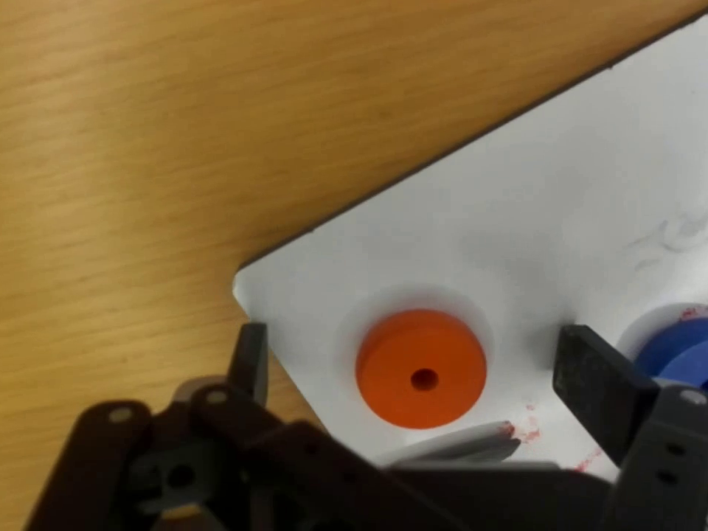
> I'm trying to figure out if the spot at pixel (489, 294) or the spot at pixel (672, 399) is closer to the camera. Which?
the spot at pixel (672, 399)
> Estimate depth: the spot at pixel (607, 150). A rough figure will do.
approximately 15 centimetres
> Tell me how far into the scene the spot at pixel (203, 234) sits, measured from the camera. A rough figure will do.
approximately 16 centimetres
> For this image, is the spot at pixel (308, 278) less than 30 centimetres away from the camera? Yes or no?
yes
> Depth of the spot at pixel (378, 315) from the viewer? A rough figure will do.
approximately 17 centimetres
